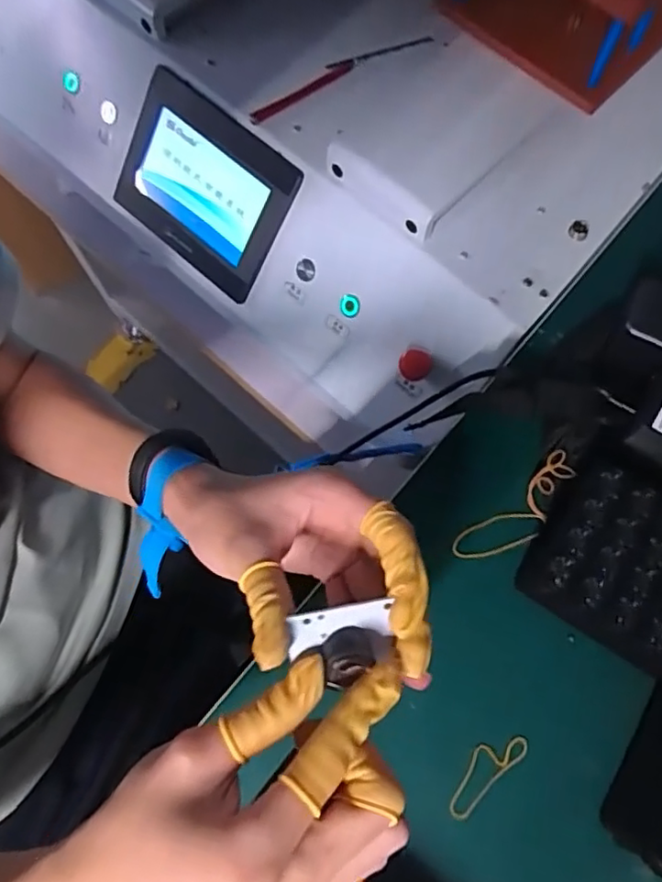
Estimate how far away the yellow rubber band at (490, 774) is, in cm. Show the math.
Opposite edges: (524, 736), (450, 816)
True size ≈ 7.5 cm
Size in the image = √((524 − 450)² + (816 − 736)²) = 109 px
Focal length ≈ 600 px
Distance = focal length × true size ÷ size in the image = 600 × 7.5 ÷ 109 = 41.3 cm
